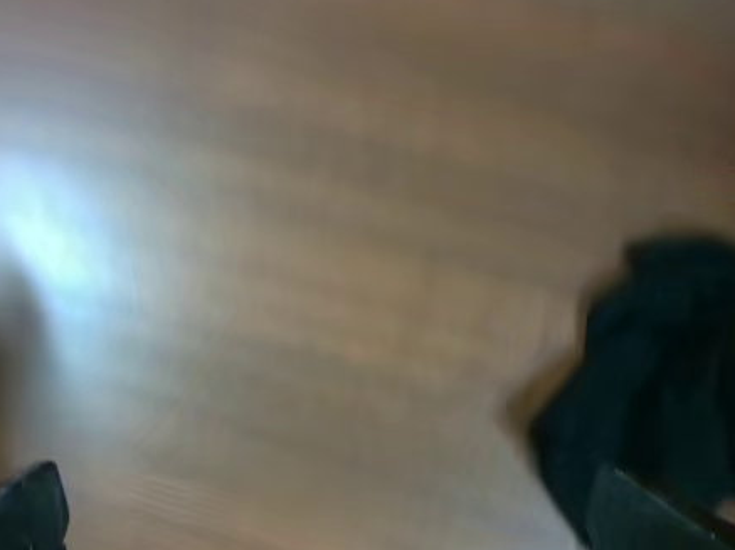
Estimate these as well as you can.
lateral move to align with the black garment near column 720, row 399 - Right 27.5 cm
the black garment near column 720, row 399 forward separation from the gripper tips along the gripper's pointing direction - 25.5 cm
